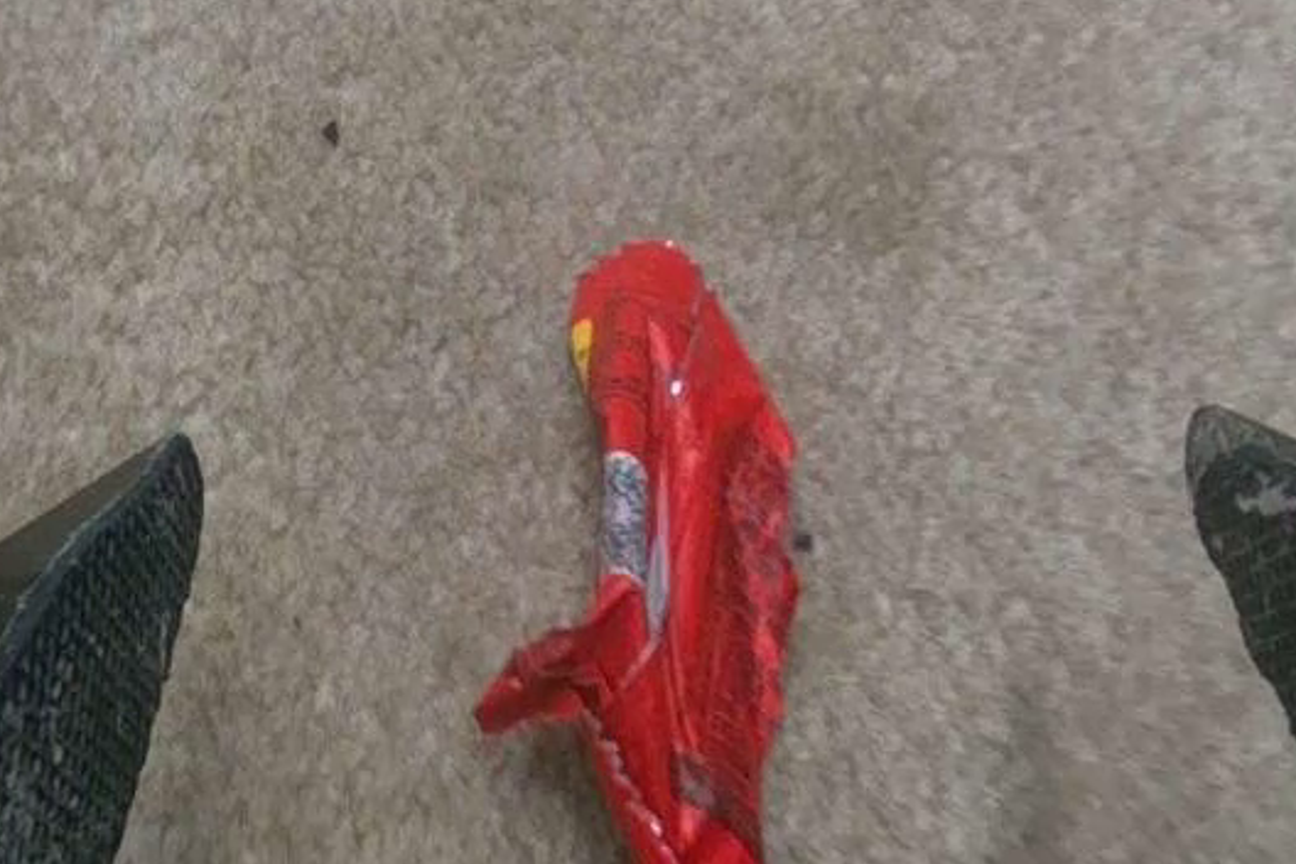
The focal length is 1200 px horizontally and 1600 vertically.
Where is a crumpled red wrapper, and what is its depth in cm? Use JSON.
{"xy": [678, 636], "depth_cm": 13.8}
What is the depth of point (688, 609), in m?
0.140
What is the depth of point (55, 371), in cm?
16.3
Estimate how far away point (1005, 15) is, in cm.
18.9
